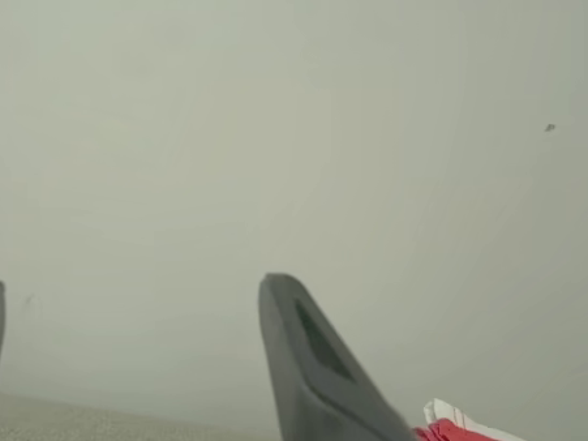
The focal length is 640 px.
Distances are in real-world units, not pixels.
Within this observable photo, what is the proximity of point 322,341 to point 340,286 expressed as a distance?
1.436ft

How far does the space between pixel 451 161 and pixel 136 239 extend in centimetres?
25.0

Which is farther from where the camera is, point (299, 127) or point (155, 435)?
point (299, 127)

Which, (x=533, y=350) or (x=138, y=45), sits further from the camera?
(x=533, y=350)

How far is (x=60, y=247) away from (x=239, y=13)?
231 millimetres

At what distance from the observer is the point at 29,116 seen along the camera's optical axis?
18.93 inches

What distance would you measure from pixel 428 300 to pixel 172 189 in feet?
0.73

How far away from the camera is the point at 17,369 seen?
21.05 inches

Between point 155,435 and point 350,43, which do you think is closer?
point 155,435

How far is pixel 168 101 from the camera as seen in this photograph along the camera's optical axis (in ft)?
1.60

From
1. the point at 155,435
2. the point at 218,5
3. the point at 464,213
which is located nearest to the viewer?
the point at 155,435

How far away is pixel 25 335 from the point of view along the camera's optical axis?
20.71 inches

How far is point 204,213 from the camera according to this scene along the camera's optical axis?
0.51 m

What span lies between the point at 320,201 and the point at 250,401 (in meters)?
0.19

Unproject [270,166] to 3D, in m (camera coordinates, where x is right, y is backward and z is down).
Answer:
(-0.019, -0.506, -0.042)

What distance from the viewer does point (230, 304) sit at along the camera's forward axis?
1.744 feet

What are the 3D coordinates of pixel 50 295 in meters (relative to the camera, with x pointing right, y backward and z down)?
(-0.208, -0.518, 0.063)

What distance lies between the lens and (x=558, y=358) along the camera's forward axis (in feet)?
1.84

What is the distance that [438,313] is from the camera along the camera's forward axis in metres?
0.54

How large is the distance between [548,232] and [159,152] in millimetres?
304

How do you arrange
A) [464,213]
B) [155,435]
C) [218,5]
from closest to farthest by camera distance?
[155,435] < [218,5] < [464,213]

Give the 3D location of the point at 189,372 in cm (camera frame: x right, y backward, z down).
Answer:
(-9.0, -54.5, 13.3)

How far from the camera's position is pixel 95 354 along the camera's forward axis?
1.754ft
